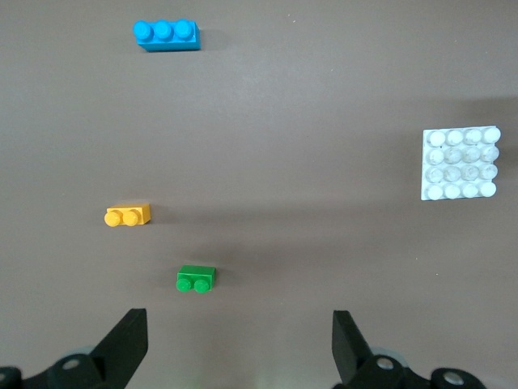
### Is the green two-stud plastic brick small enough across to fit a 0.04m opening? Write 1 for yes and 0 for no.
0

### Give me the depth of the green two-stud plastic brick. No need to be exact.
Around 0.57m

